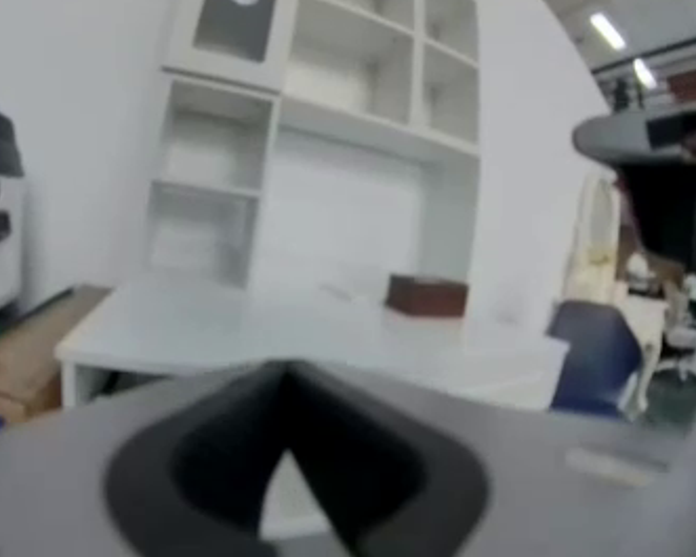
Question: What's the depth of the surface at column 434, row 135 in this frame?
Answer: 87.2 cm.

Question: Compute the depth of the point at column 303, row 333 in camera coordinates.
Answer: 56.5 cm.

Question: Tell me the distance between the surface at column 503, row 373 and the point at column 303, row 333.
Answer: 36.1 cm.

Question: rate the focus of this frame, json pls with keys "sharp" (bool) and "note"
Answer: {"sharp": false, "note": "whole image is soft and blurry"}

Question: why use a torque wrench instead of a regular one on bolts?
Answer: It lets you tighten a bolt to a set torque so it's neither too loose nor overtightened.

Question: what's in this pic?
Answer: A blurry wrist-camera view past a dark gripper toward a white desk with a shelf hutch, with a reddish-brown box on the desktop and a cluttered room off to the right.

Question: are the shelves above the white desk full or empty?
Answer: Mostly empty

Question: Need depth of the surface at column 354, row 289 from the camera.
Answer: 108.1 cm.

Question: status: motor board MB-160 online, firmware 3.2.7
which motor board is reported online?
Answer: The motor board online is MB-160.

